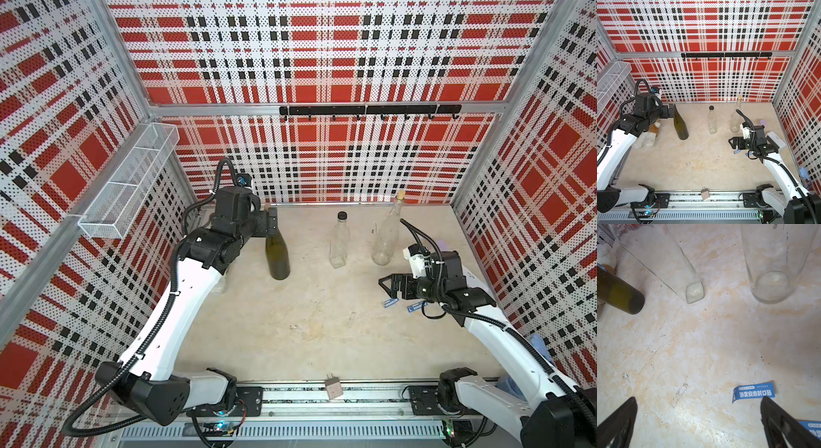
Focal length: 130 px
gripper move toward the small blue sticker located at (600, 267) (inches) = left 9.2; up 3.5; forward 10.8
